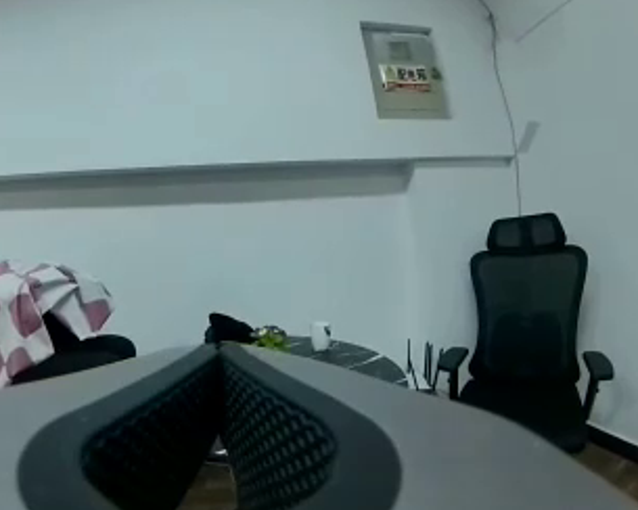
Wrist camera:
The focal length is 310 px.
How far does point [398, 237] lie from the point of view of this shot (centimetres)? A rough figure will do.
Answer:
The camera is 165 cm from point [398, 237].
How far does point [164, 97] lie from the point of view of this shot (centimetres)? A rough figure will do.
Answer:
The camera is 113 cm from point [164, 97].
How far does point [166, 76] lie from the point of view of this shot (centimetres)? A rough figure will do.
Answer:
The camera is 113 cm from point [166, 76].
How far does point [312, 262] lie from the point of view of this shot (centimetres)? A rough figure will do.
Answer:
The camera is 152 cm from point [312, 262].
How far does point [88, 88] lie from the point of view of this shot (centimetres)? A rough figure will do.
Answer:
The camera is 102 cm from point [88, 88].
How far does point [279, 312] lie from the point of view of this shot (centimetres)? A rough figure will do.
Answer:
The camera is 148 cm from point [279, 312].
